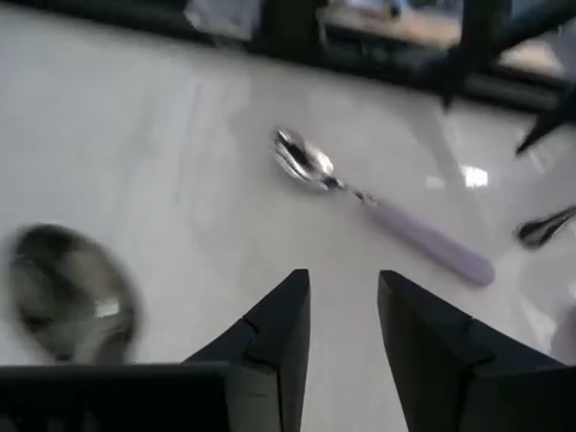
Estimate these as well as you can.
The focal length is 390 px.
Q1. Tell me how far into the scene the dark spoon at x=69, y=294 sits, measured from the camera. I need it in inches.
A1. That's 6.4 inches.

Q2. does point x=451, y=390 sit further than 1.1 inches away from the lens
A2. Yep.

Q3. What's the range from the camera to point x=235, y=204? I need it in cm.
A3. It's roughly 23.7 centimeters from the lens.

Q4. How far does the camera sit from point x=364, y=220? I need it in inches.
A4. It's roughly 9.9 inches from the lens.

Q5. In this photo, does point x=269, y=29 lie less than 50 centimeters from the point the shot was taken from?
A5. Yep.

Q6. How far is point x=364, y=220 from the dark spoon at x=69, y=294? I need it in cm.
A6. About 16.9 centimeters apart.

